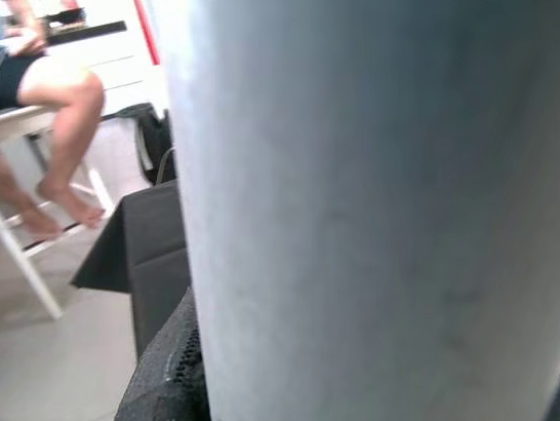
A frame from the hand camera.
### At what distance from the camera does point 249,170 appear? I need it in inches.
The camera is 2.0 inches from point 249,170.

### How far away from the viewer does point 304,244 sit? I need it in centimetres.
Close to 5.0 centimetres.

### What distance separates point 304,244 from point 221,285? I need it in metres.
My estimate is 0.016 metres.

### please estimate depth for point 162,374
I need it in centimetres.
The camera is 6.2 centimetres from point 162,374.

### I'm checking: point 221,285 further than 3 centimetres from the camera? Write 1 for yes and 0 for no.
1

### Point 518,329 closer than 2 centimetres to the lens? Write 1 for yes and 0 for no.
0

